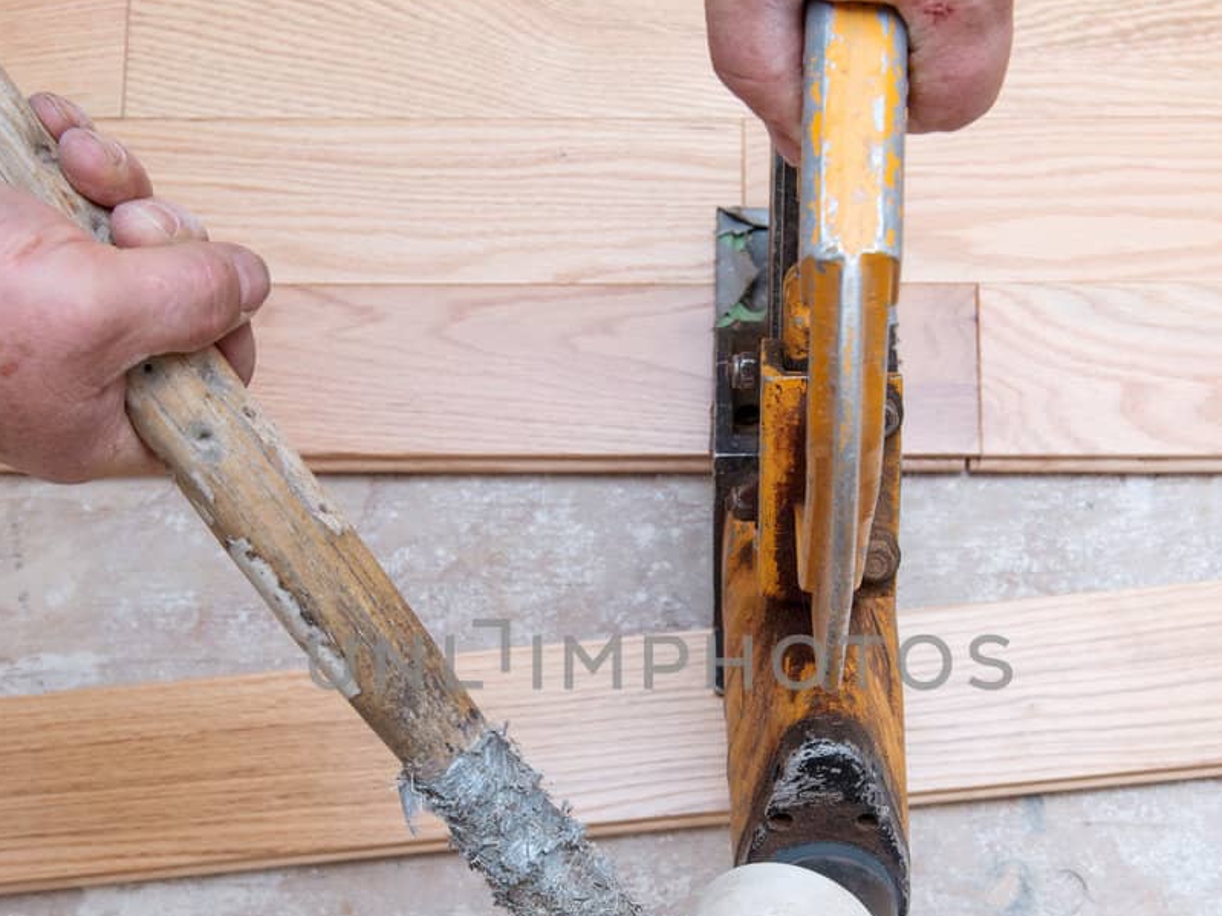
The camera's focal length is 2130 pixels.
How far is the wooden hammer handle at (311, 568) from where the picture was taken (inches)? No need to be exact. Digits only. 24
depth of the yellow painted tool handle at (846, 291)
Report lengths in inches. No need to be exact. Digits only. 20
